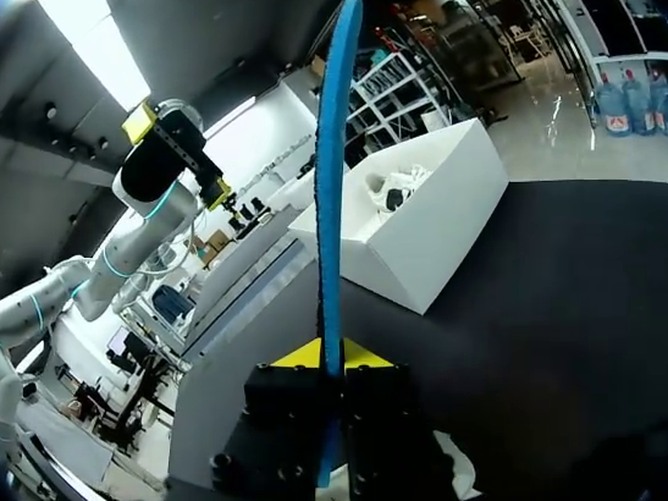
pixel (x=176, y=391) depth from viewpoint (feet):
8.9
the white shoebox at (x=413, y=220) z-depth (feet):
1.0
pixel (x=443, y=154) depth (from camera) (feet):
1.5
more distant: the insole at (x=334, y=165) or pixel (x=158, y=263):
pixel (x=158, y=263)
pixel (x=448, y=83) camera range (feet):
7.8
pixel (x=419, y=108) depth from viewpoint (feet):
10.5
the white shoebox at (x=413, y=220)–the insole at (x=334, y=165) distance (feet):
0.8
